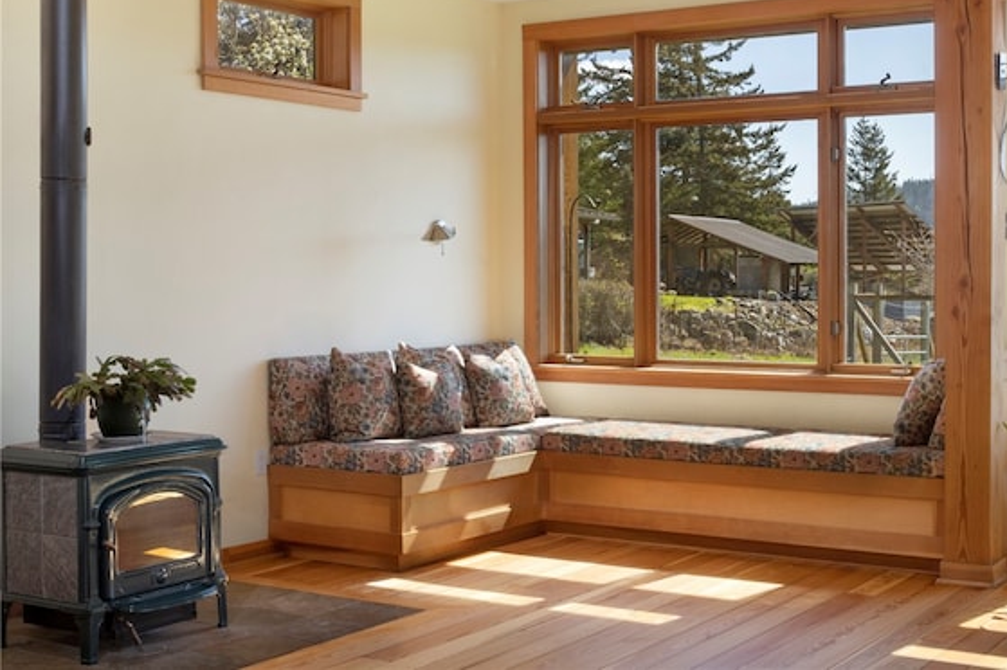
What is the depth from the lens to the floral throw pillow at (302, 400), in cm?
604.3
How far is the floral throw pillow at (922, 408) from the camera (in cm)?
577.0
